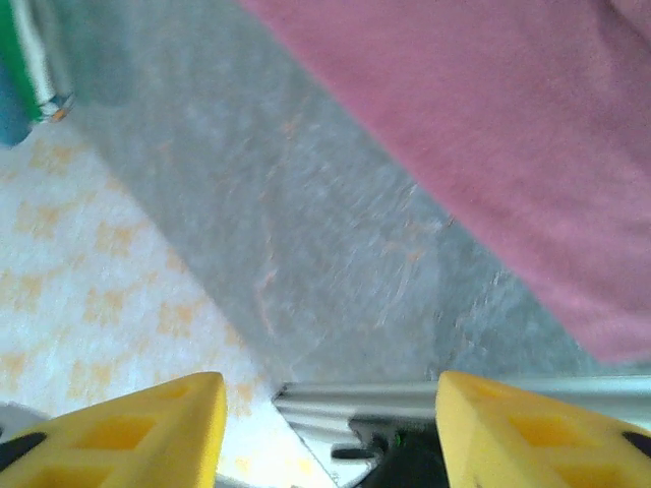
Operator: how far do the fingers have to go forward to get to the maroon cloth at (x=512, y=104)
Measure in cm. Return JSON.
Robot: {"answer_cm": 8.1}
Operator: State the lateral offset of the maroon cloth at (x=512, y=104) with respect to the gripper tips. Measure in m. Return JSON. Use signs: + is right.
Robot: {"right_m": 0.065}
